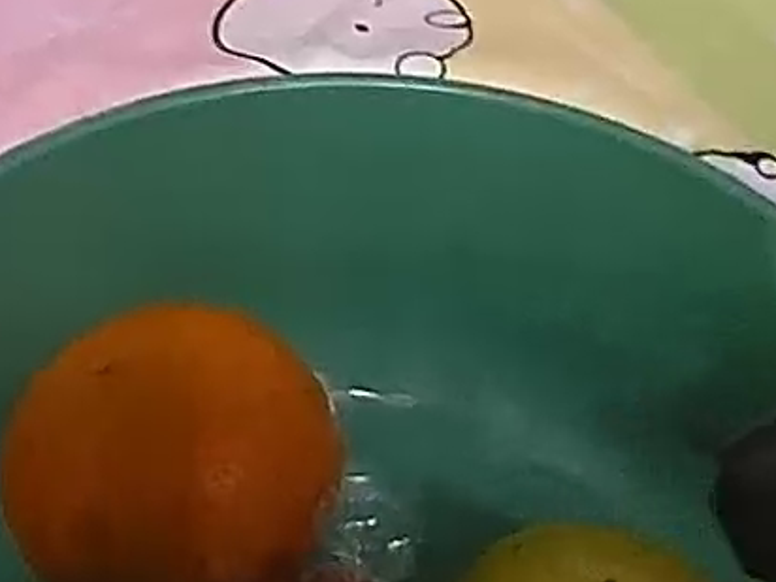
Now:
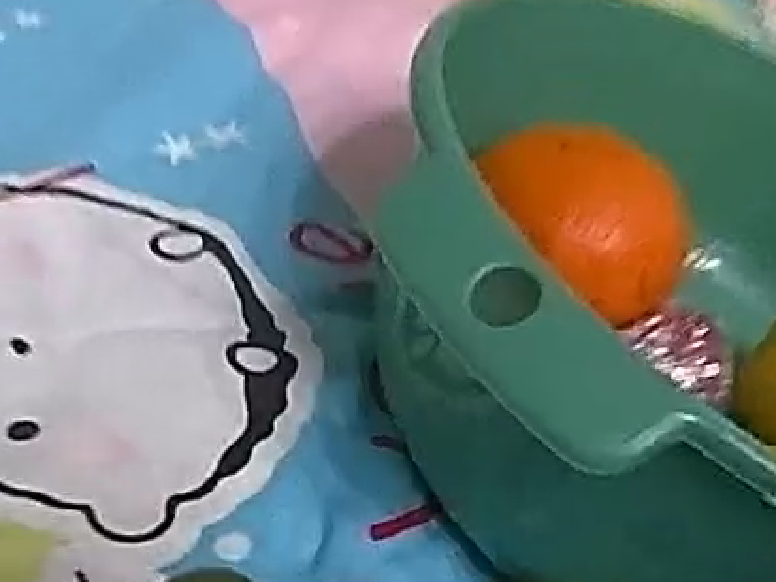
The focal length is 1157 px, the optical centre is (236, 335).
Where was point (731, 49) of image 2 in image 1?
[421, 109]
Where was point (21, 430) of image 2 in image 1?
out of view
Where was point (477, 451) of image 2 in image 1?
out of view
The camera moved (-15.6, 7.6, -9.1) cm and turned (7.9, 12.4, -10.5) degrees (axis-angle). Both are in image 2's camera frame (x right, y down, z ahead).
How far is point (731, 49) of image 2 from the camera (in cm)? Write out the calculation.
Same point in image 1: (421, 109)
Lens distortion: too large to triangulate
Depth by eye ≈ 31.7 cm
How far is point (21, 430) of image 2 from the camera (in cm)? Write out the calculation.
Same point in image 1: out of view, so can't triangulate
Depth by eye ≈ 22.7 cm
